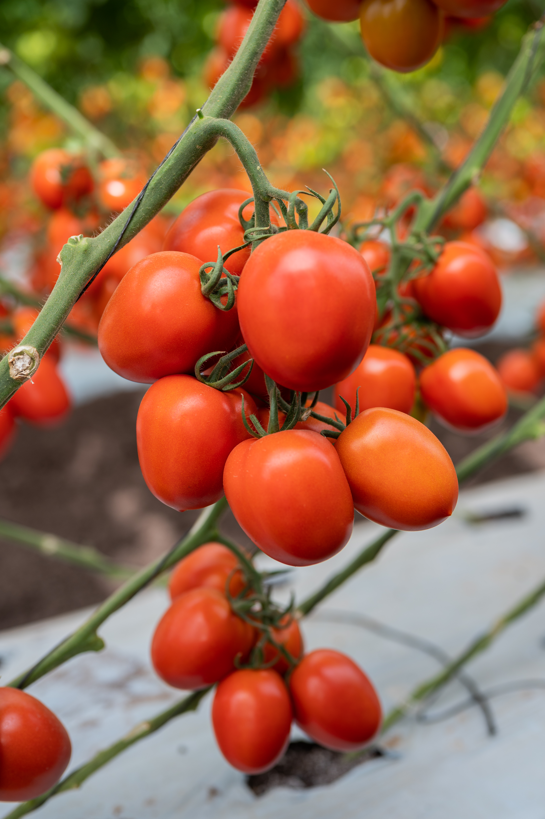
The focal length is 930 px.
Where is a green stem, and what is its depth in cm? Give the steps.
Location: (120, 599)
Edge pixels: (13, 687), (226, 505)
Apparent size = √((226 - 13)² + (687 - 505)²) = 280 px
Physical size ≈ 15.5 cm
Depth = focal length × physical size / apparent size = 930 × 15.5 / 280 = 51.5 cm
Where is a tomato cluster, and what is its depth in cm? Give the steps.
Location: (257, 666)
Edge pixels: (169, 587), (356, 749)
Apparent size = √((356 - 169)² + (749 - 587)²) = 247 px
Physical size ≈ 15.0 cm
Depth = focal length × physical size / apparent size = 930 × 15.0 / 247 = 56.5 cm
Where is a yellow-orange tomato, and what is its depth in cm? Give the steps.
Location: (397, 471)
Edge pixels: (354, 420), (441, 522)
Apparent size = √((441 - 354)² + (522 - 420)²) = 134 px
Physical size ≈ 5.7 cm
Depth = focal length × physical size / apparent size = 930 × 5.7 / 134 = 39.6 cm
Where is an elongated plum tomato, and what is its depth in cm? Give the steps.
Location: (306, 309)
Edge pixels: (300, 230), (313, 391)
Apparent size = √((313 - 300)² + (391 - 230)²) = 162 px
Physical size ≈ 6.4 cm
Depth = focal length × physical size / apparent size = 930 × 6.4 / 162 = 36.7 cm
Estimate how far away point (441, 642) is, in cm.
85.4
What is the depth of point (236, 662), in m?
0.566
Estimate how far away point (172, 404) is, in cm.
40.5
